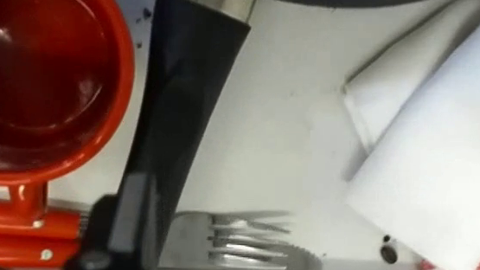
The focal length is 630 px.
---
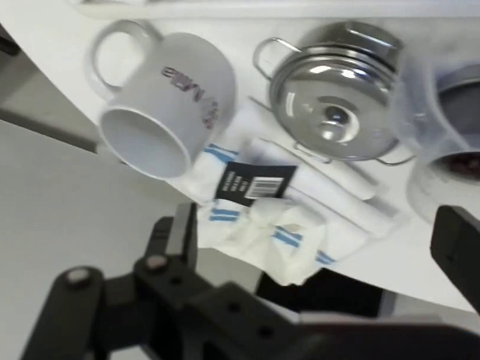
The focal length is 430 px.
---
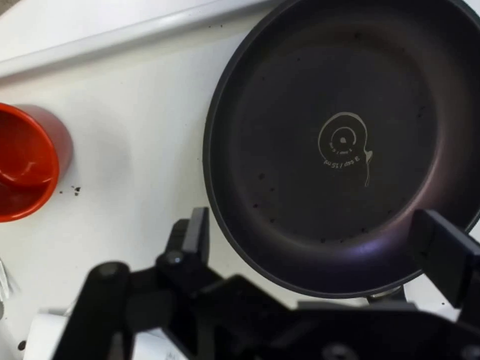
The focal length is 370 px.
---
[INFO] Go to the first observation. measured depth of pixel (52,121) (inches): 12.2
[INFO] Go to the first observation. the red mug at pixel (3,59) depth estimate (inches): 12.0
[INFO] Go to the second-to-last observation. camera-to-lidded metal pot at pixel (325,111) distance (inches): 11.5
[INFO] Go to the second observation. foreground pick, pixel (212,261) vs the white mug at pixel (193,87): white mug at pixel (193,87)
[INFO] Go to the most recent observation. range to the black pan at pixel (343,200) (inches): 16.1
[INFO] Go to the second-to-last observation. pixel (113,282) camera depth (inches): 4.4
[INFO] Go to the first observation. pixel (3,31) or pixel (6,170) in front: pixel (6,170)
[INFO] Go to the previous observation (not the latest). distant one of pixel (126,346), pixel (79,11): pixel (79,11)
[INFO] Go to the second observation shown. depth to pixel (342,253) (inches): 16.7
